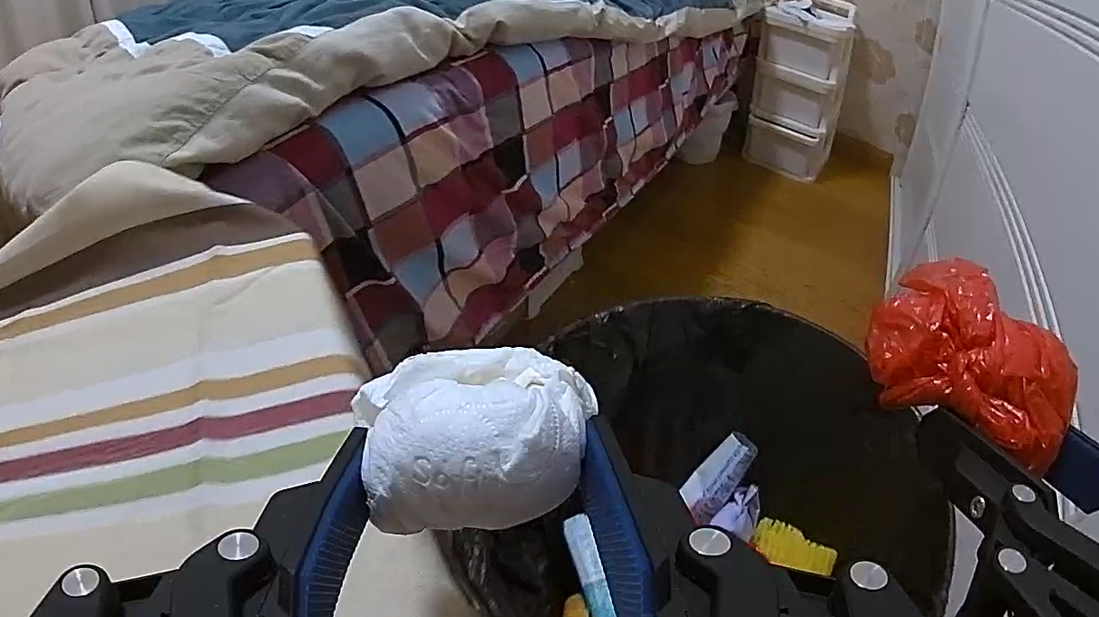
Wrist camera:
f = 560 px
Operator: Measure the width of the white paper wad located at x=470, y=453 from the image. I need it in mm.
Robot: Close to 43 mm.
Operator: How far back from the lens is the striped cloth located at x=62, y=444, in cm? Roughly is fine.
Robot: Maybe 19 cm.
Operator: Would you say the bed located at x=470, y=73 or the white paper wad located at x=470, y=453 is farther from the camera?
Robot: It would be the bed.
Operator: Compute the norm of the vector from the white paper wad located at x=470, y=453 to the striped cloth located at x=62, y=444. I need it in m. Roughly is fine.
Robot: Roughly 0.21 m.
